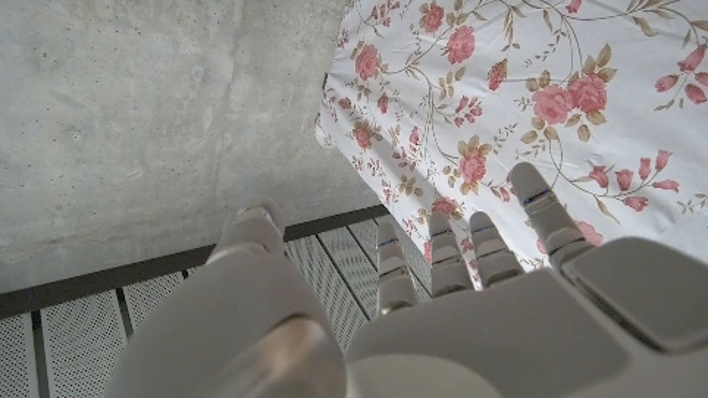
- Estimate the true distance between the point at (357, 82) and the point at (275, 85).
[A] 324 millimetres
[B] 172 millimetres
- A
- How much distance separates the camera from the point at (275, 85)?
[A] 578 millimetres
[B] 1044 millimetres
- B
- How far away does the point at (600, 168) sit from the point where this was shot?
[A] 431 millimetres
[B] 2073 millimetres
[C] 945 millimetres
[D] 4545 millimetres
- A
- From the camera's viewpoint, is the point at (357, 82) closer in than the point at (184, 257)?
[A] Yes
[B] No
- A
- If you stretched a string from the point at (221, 159) straight to the point at (37, 325), how long would it be?
[A] 925 millimetres
[B] 637 millimetres
[C] 438 millimetres
[D] 1344 millimetres
- B
- I'd like the distance from the camera to the point at (221, 159).
[A] 1953 millimetres
[B] 1106 millimetres
- B
